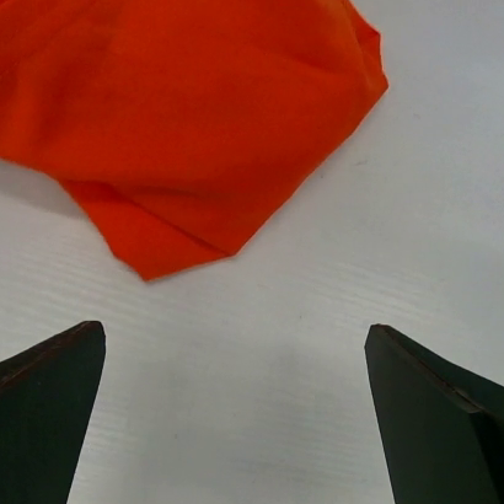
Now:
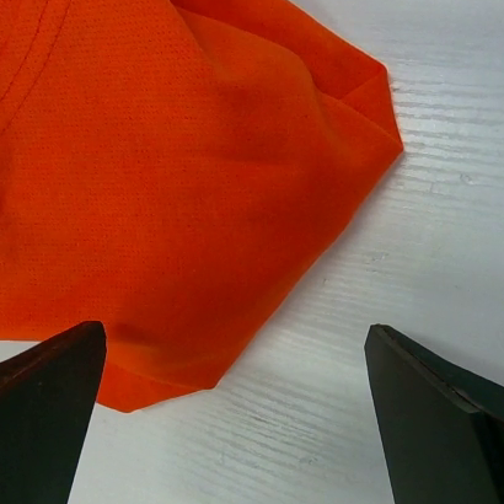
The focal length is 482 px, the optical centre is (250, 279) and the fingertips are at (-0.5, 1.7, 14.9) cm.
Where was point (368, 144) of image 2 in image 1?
[375, 78]
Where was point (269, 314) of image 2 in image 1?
[290, 193]
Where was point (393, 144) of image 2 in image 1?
[386, 85]
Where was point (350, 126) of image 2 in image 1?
[368, 64]
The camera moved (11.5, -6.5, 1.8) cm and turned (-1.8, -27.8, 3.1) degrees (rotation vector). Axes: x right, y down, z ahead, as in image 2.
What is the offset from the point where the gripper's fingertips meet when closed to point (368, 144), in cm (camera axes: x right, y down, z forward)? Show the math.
Same point in image 1: (375, 78)
Lens distortion: small
Corrected for the turn = (375, 78) rotated by (1.8, 27.8, -3.1) degrees = (677, -21)
Disparity in x = 677 - 368 = 309 px
Pixels from centre = 677 - 250 = 427 px
Depth = (focal length · move right - pixels from centre · move ahead) / disparity = (482 · 11.5 - 427 · 1.8) / 309 = (5543 - 768.6) / 309 = 4774.4 / 309 = 15.5 cm
Right of the camera = (x - centre x) · depth / focal length = (368 - 250) · 15.5 / 482 = 3.8 cm
Down from the camera = (y - centre y) · depth / focal length = (144 - 279) · 15.5 / 482 = -4.3 cm
From the fingertips = (right, down, depth) - fingertips = (3.8, -4.3, 15.5) - (-0.5, 1.7, 14.9) = (4.3, -6.0, 0.6) cm
Between the fingers? no
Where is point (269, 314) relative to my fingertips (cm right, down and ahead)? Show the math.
Same point in image 1: (290, 193)
Lens distortion: small
Corrected for the turn = (290, 193) rotated by (1.8, 27.8, -3.1) degrees = (552, 150)
Disparity in x = 552 - 269 = 283 px
Pixels from centre = 552 - 250 = 302 px
Depth = (focal length · move right - pixels from centre · move ahead) / disparity = (482 · 11.5 - 302 · 1.8) / 283 = (5543 - 543.6) / 283 = 4999.4 / 283 = 17.7 cm
Right of the camera = (x - centre x) · depth / focal length = (269 - 250) · 17.7 / 482 = 0.7 cm
Down from the camera = (y - centre y) · depth / focal length = (314 - 279) · 17.7 / 482 = 1.3 cm
From the fingertips = (right, down, depth) - fingertips = (0.7, 1.3, 17.7) - (-0.5, 1.7, 14.9) = (1.2, -0.4, 2.8) cm
Between the fingers? no
